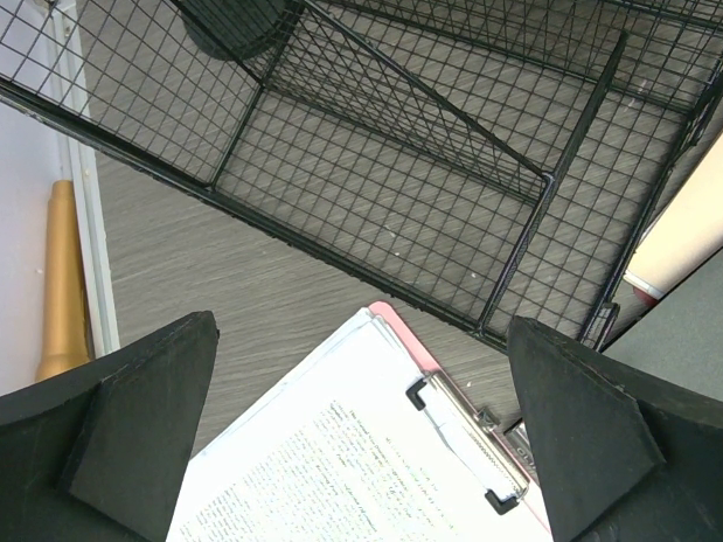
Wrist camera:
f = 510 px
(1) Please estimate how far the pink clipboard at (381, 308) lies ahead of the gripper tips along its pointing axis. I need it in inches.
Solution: 4.9 in
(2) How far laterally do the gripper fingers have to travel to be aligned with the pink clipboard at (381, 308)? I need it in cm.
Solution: 1.2 cm right
